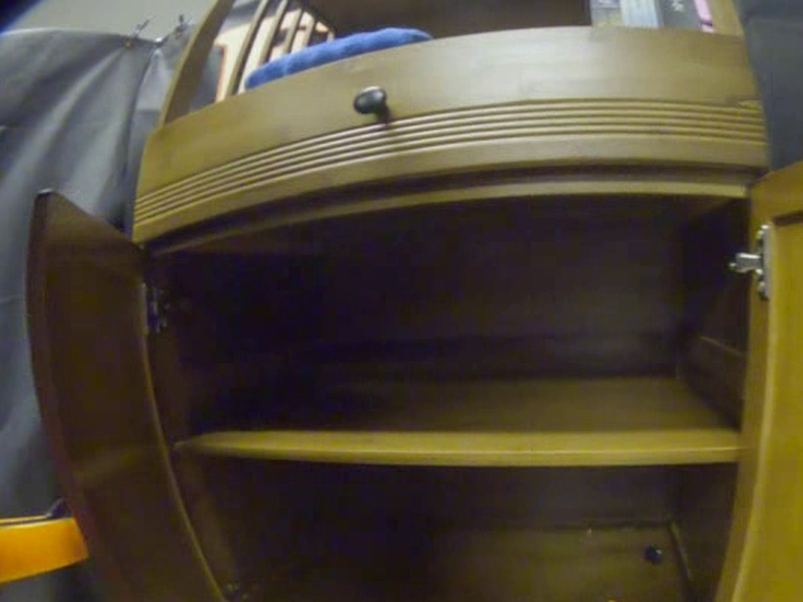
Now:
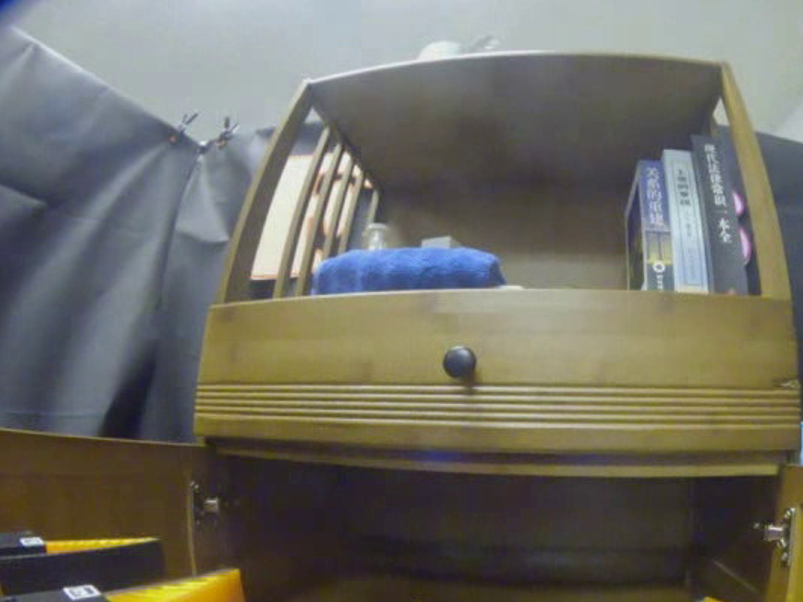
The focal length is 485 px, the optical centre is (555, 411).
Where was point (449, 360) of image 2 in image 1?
[360, 101]
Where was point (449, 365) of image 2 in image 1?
[360, 105]
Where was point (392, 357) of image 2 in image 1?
[308, 117]
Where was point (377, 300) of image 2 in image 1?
[297, 78]
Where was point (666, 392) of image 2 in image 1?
[599, 106]
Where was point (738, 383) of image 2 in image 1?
[686, 98]
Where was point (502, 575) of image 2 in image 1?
[475, 372]
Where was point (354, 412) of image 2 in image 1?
[274, 173]
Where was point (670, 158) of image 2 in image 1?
out of view
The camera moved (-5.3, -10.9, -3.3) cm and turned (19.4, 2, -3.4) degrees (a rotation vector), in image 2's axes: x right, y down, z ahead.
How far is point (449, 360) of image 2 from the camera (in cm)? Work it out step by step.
In image 1: (360, 101)
Lens distortion: too large to triangulate
Depth by eye ≈ 33.9 cm
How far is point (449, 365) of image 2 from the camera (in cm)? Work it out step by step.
In image 1: (360, 105)
Lens distortion: too large to triangulate
Depth by eye ≈ 33.9 cm
